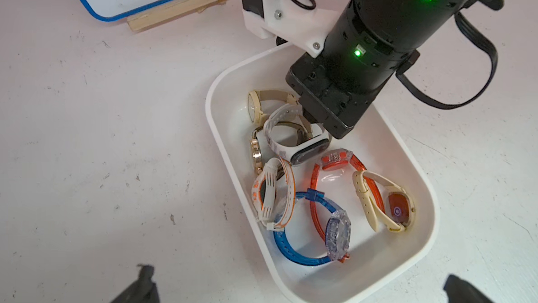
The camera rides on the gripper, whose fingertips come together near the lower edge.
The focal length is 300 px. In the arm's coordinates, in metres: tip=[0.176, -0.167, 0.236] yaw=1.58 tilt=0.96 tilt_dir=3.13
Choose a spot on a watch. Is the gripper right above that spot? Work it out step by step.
Watch: pixel (294, 154)
Going straight down, the gripper lands at: (290, 298)
Gap right in the image ~ 0.003 m
Gap up in the image ~ 0.125 m
Image right, in the arm's axes = (cos(yaw), sin(yaw)) = (cos(1.58), sin(1.58)) = (-0.009, 1.000)
Image up, in the arm's axes = (-sin(yaw), cos(yaw)) = (-1.000, -0.009)
Move = gap right * image right + gap up * image up = 0.003 * (-0.009, 1.000) + 0.125 * (-1.000, -0.009) = (-0.125, 0.002) m
New position = tip + move = (0.176, -0.167) + (-0.125, 0.002) = (0.051, -0.165) m
Distance to move = sqrt((-0.125)**2 + 0.002**2) = 0.125 m
Lined up (within 0.02 m)? 0.125 >= 0.02, so no
